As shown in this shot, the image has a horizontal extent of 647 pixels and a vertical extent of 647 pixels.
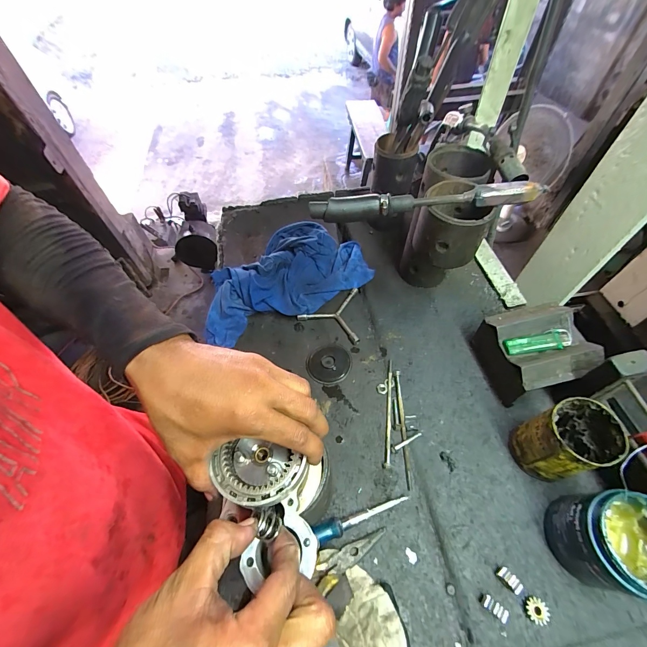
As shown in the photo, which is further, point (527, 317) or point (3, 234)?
point (527, 317)

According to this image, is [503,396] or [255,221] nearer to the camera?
[503,396]

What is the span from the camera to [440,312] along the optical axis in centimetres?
57.9

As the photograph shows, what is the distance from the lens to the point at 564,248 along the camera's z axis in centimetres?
62.7

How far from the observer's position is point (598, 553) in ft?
1.020

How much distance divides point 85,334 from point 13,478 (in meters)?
0.110

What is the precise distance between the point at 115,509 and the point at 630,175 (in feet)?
2.726

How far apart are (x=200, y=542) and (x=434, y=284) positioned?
542 mm

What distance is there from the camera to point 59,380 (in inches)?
11.29

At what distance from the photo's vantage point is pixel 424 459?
17.45 inches

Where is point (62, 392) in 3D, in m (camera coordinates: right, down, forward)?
(-0.240, 0.064, 0.291)

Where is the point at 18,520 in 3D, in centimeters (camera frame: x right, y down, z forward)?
(-21.7, 14.0, 22.5)

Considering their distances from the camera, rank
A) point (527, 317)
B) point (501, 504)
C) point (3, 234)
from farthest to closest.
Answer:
point (527, 317), point (501, 504), point (3, 234)

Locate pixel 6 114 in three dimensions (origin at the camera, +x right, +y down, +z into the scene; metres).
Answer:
(-1.002, -0.661, 1.000)

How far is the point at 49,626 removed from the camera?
0.252 metres

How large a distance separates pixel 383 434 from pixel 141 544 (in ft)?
1.113

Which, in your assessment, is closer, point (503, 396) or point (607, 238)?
point (503, 396)

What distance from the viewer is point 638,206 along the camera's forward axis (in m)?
0.487

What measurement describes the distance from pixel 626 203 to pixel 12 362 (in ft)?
2.643

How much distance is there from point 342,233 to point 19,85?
125.2 centimetres

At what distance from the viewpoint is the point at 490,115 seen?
524mm

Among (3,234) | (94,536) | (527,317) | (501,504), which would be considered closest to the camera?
(3,234)

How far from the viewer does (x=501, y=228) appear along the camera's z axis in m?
1.922
